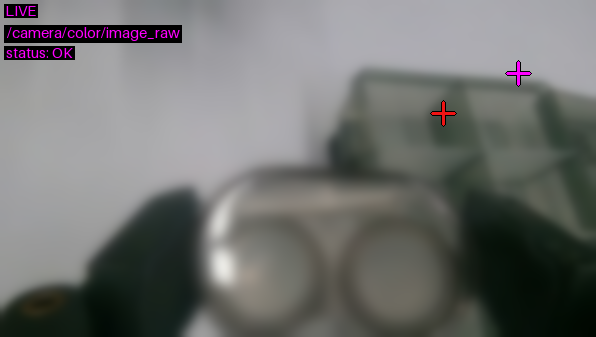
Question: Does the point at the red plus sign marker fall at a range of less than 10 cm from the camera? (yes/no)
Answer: no

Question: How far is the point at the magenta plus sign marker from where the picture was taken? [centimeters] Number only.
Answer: 31.8

